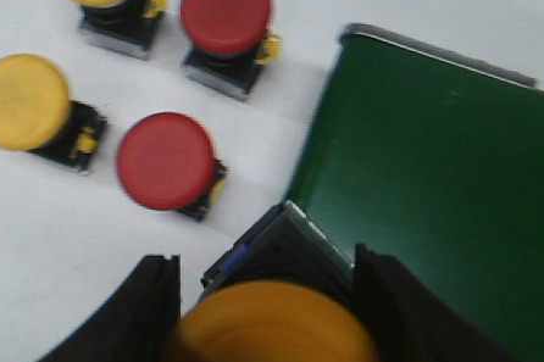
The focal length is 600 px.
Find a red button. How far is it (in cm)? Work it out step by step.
Location: (227, 1)
Endpoints: (181, 10), (271, 10)
Apparent size = 271 - 181 = 90 px
Actual size: about 3.6 cm
Depth = focal length * actual size / apparent size = 600 * 3.6 / 90 = 24.0 cm
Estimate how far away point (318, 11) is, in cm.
32.1
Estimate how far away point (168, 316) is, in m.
0.116
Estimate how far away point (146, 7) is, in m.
0.280
